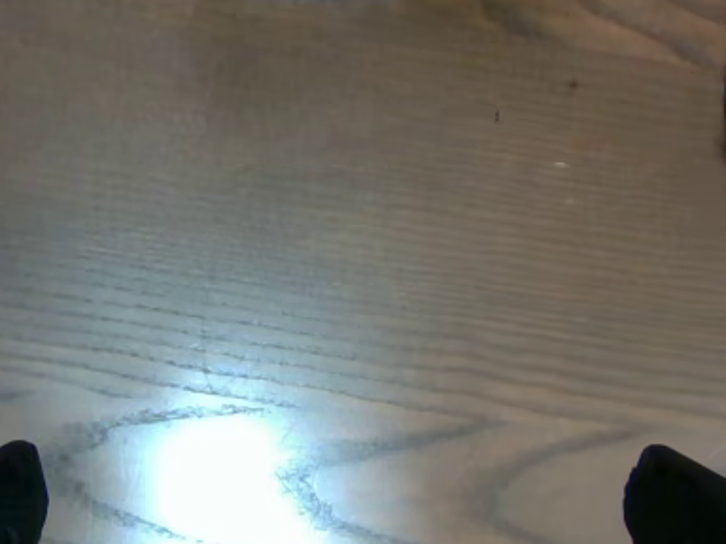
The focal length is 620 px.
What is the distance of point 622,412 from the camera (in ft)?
1.04

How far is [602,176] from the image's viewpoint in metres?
0.29

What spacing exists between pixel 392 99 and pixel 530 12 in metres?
0.07

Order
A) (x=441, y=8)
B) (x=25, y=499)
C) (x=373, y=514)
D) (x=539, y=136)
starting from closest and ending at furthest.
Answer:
(x=25, y=499), (x=441, y=8), (x=539, y=136), (x=373, y=514)

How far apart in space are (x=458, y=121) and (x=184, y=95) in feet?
0.39

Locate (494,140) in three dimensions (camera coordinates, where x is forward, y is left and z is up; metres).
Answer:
(0.276, -0.058, 0.059)

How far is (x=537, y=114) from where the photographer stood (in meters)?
0.28

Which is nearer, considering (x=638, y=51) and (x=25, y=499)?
(x=25, y=499)

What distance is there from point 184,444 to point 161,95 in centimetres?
15.5

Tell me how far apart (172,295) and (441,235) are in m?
0.12

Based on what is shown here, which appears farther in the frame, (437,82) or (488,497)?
(488,497)

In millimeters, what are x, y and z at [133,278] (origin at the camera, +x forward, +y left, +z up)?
(259, 99, -3)

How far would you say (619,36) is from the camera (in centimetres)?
27.7

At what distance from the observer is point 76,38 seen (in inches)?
9.27

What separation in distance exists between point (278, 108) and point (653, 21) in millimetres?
173

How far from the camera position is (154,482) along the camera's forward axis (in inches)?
11.00

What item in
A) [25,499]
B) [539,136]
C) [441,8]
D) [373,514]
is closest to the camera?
[25,499]

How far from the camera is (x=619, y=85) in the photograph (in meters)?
0.28

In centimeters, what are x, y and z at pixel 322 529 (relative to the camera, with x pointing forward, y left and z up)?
(30.0, 2.0, -12.6)

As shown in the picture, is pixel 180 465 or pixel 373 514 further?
pixel 373 514

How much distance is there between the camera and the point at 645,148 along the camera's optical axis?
0.29m

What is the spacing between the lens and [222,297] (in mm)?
268

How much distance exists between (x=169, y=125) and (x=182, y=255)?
5.5 centimetres
